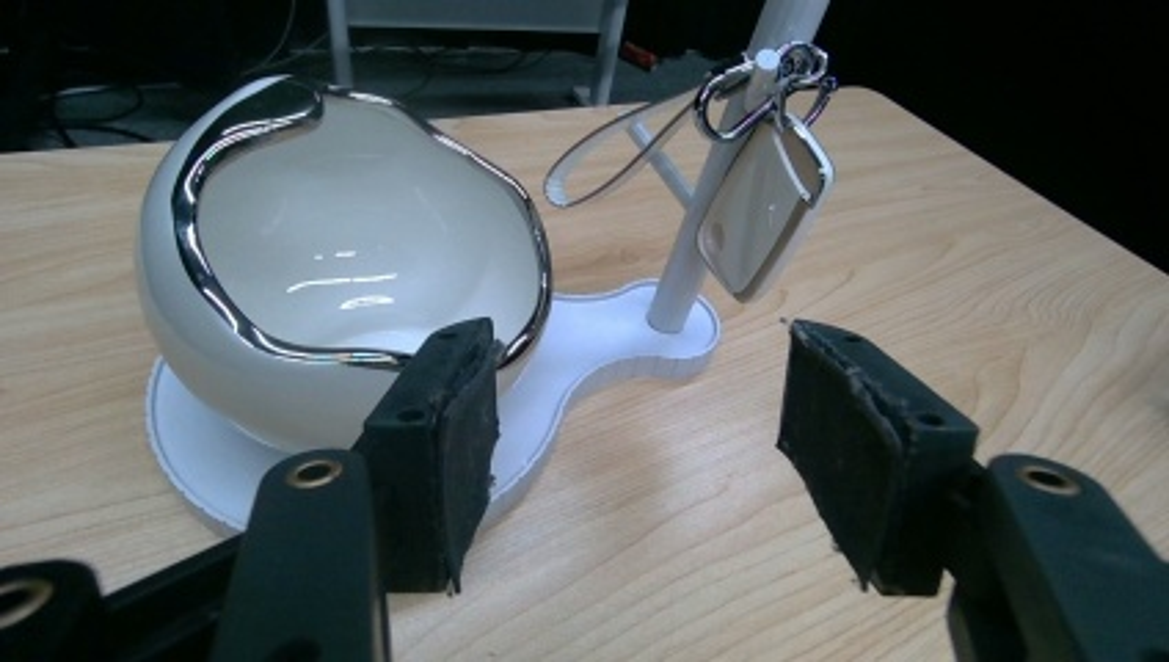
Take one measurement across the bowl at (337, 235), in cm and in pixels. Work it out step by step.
Actual span: about 13.0 cm
Edge pixels: (238, 425), (429, 128)
Span in pixels = sqrt((429 - 238)^2 + (425 - 128)^2) = 353 px
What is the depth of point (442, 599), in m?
0.213
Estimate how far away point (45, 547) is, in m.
0.201
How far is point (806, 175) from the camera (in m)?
0.202
